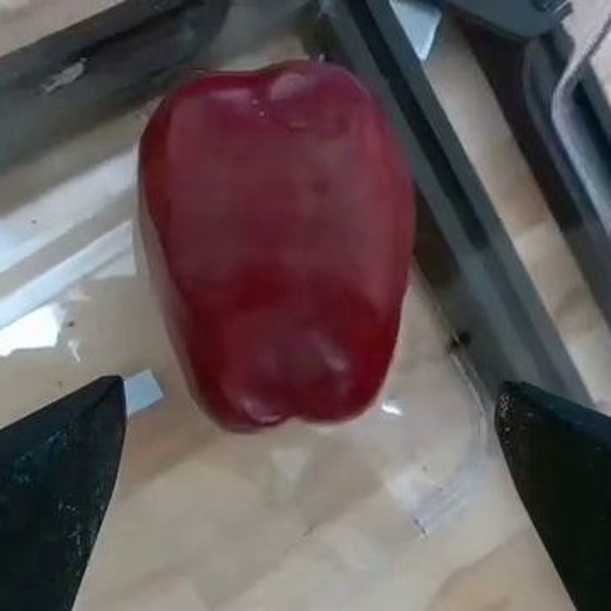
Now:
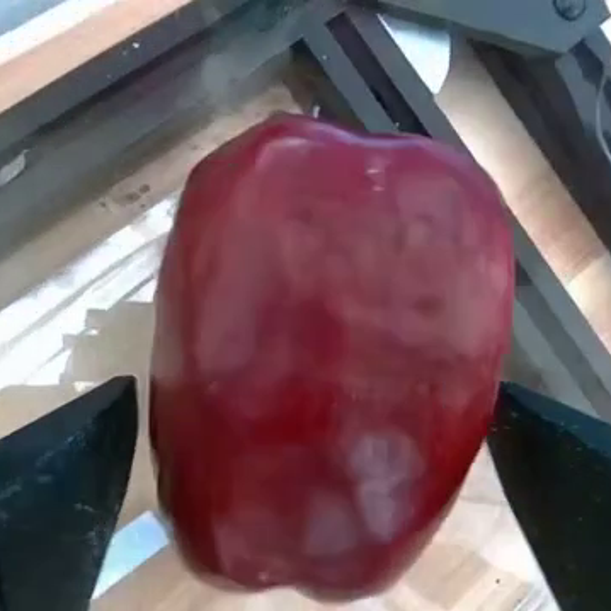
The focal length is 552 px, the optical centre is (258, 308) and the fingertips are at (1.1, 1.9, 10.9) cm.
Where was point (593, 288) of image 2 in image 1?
[536, 246]
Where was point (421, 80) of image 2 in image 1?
[411, 46]
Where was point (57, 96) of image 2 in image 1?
[109, 20]
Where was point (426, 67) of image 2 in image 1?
[420, 37]
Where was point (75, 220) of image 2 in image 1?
[109, 127]
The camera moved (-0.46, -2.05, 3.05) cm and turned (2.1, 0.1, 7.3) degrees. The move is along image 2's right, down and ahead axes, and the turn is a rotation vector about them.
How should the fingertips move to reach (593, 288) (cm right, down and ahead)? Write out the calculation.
In image 1: (536, 246)
Lens distortion: small
With the camera's turn undone = (536, 246) rotated by (-2.1, -0.1, -7.3) degrees = (525, 232)
Parallax in x = 525 - 593 = -68 px
Pixels from centre = 525 - 258 = 267 px
Depth = (focal length * move right - pixels from centre * move ahead) / parallax = (552 * (-0.46) - 267 * 3.05) / (-68) = (-253.92 - 814.35) / (-68) = -1068.27 / (-68) = 15.7 cm
Right of the camera = (x - centre x) * depth / focal length = (593 - 258) * 15.7 / 552 = 9.5 cm
Down from the camera = (y - centre y) * depth / focal length = (288 - 308) * 15.7 / 552 = -0.6 cm
From the fingertips = (right, down, depth) - fingertips = (9.5, -0.6, 15.7) - (1.1, 1.9, 10.9) = (8.4, -2.5, 4.8) cm
Between the fingers? no
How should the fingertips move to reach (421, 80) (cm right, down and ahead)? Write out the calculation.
In image 1: (411, 46)
Lens distortion: small
With the camera's turn undone = (411, 46) rotated by (-2.1, -0.1, -7.3) degrees = (375, 54)
Parallax in x = 375 - 421 = -46 px
Pixels from centre = 375 - 258 = 117 px
Depth = (focal length * move right - pixels from centre * move ahead) / parallax = (552 * (-0.46) - 117 * 3.05) / (-46) = (-253.92 - 356.85) / (-46) = -610.77 / (-46) = 13.3 cm
Right of the camera = (x - centre x) * depth / focal length = (421 - 258) * 13.3 / 552 = 3.9 cm
Down from the camera = (y - centre y) * depth / focal length = (80 - 308) * 13.3 / 552 = -5.5 cm
From the fingertips = (right, down, depth) - fingertips = (3.9, -5.5, 13.3) - (1.1, 1.9, 10.9) = (2.8, -7.4, 2.4) cm
Between the fingers? no
